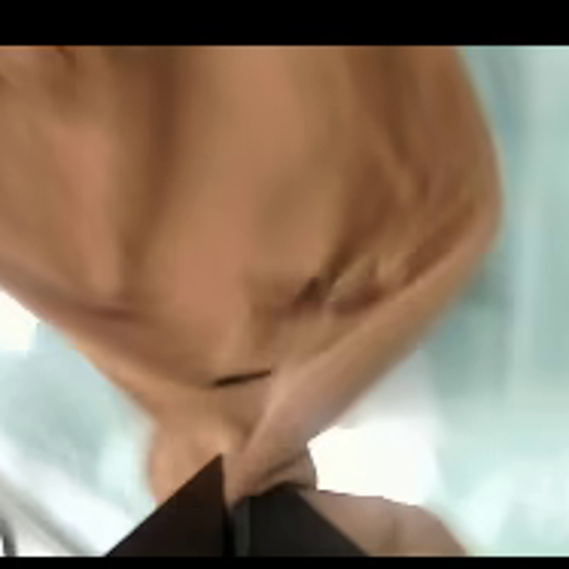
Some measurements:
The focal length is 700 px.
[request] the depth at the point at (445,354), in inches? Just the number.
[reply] 10.2
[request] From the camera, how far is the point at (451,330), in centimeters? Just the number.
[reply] 25.5
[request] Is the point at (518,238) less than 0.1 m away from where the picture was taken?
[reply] No.
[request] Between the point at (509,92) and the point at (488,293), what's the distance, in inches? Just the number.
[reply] 2.5
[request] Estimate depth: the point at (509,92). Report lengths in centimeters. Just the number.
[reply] 22.1
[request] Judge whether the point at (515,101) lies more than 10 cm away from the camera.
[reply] Yes.
